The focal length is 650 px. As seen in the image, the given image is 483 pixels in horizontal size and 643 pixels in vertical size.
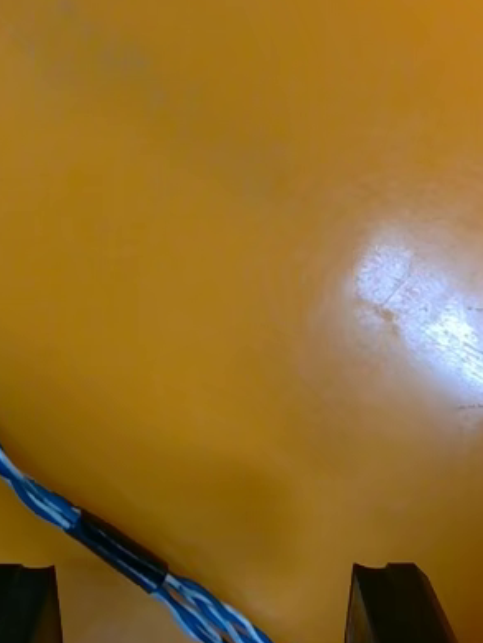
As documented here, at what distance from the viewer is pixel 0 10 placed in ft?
0.321

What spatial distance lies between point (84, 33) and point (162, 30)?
0.013 m

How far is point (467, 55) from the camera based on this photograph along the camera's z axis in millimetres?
115

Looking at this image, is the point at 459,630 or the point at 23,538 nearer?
the point at 23,538

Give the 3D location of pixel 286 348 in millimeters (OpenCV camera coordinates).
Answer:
(8, 5, 118)

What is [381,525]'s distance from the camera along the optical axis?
0.423ft

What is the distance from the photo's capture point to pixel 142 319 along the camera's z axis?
112 mm

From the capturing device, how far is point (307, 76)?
11.0 centimetres

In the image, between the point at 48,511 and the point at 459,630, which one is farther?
the point at 459,630

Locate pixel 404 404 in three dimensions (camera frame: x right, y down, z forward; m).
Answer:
(0.030, 0.015, 0.125)

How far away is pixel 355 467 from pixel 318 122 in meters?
0.064

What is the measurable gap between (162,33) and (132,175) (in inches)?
0.94

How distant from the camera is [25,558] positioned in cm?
11.5

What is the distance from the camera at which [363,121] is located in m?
0.113

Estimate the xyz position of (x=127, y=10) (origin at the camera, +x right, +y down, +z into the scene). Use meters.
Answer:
(-0.019, -0.051, 0.102)

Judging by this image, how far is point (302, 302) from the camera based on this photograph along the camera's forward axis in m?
0.117

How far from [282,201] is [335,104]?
0.019 metres

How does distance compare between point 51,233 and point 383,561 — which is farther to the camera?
point 383,561

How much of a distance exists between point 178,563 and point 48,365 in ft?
0.143

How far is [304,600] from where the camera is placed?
128mm

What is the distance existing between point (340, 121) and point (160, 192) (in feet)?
0.111
